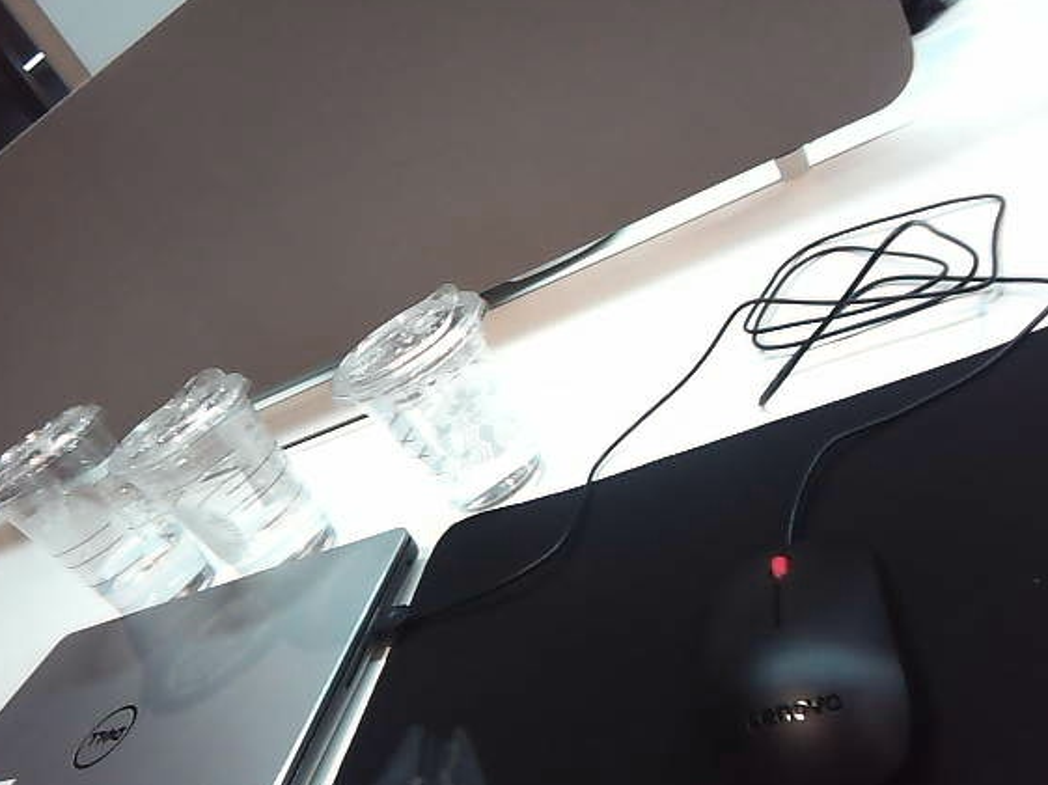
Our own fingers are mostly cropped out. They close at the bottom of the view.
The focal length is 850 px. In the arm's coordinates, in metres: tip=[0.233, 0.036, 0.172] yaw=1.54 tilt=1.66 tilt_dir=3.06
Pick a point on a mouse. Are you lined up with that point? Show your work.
Mouse: pixel (810, 672)
Going straight down, the gripper lands: below the picture
Offset right in the picture: about 0.034 m
Offset up in the picture: about 0.122 m
Picture right, in the arm's axes = (cos(yaw), sin(yaw)) = (cos(1.54), sin(1.54)) = (0.031, 1.000)
Picture up, in the arm's axes = (-sin(yaw), cos(yaw)) = (-1.000, 0.031)
Move = offset right * picture right + offset up * picture up = 0.034 * (0.031, 1.000) + 0.122 * (-1.000, 0.031) = (-0.121, 0.038) m
Goal = tip + move = (0.233, 0.036) + (-0.121, 0.038) = (0.112, 0.074) m
Distance to move = sqrt((-0.121)^2 + 0.038^2) = 0.127 m
Lined up (within 0.02 m)? 0.127 >= 0.02, so no
